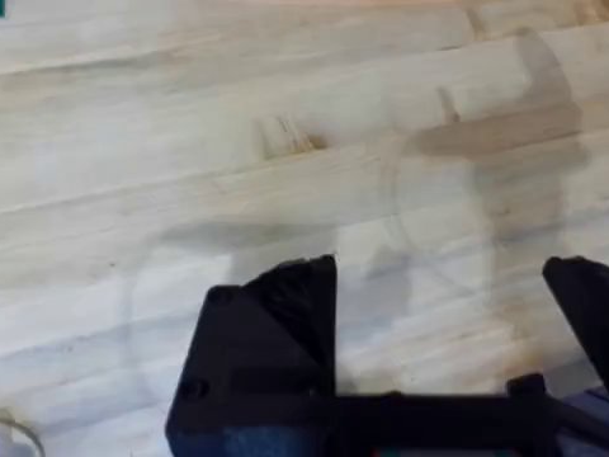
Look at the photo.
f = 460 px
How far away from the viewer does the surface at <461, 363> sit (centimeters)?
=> I'd say 53.0 centimetres.
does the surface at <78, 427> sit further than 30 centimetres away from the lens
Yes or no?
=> yes
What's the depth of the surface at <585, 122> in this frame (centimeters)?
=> Roughly 56.5 centimetres.
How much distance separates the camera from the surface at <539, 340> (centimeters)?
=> Estimated at 54.3 centimetres.
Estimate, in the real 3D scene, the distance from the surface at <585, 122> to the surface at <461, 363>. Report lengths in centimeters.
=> Estimated: 34.2 centimetres.
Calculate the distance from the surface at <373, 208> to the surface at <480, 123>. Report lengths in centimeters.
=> It's about 17.1 centimetres.
